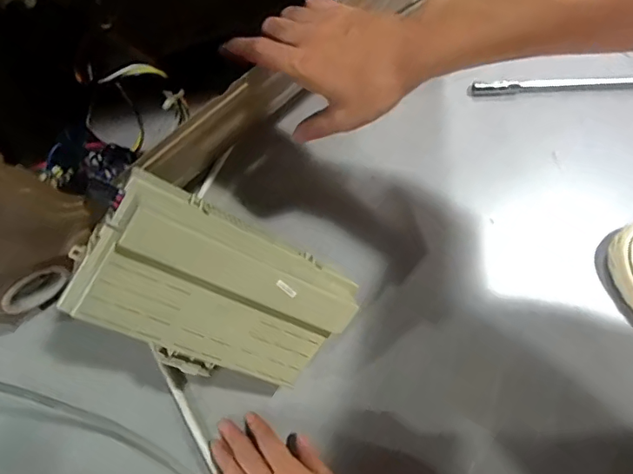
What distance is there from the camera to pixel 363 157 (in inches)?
21.75

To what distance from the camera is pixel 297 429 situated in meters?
0.49

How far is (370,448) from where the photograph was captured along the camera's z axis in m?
0.48

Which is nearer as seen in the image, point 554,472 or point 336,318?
point 336,318

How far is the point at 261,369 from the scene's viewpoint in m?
0.44

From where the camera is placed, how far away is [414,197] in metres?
0.55

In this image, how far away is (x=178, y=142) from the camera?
402 mm

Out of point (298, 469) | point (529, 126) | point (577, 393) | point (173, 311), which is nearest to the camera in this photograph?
point (173, 311)

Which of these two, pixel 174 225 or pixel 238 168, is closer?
pixel 174 225

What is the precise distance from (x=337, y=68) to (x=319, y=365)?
10.68 inches

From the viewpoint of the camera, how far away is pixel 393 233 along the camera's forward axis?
53.8 cm

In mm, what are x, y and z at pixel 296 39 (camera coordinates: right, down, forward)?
(-15, -145, 386)

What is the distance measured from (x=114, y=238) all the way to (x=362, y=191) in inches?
10.63

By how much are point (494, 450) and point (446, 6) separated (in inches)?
14.99

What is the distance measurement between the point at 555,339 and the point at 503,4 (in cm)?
33.4

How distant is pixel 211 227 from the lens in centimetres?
38.1

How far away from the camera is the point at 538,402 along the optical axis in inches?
19.44

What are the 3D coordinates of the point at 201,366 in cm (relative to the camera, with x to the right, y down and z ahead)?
(-9.3, 10.5, 42.5)

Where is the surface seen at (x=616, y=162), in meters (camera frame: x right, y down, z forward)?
(0.309, -0.077, 0.545)

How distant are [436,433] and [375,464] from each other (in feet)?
0.21

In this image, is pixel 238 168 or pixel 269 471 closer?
pixel 269 471

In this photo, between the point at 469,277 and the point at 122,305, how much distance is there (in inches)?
12.93

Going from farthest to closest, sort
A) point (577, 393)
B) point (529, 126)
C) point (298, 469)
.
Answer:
point (529, 126) > point (577, 393) > point (298, 469)
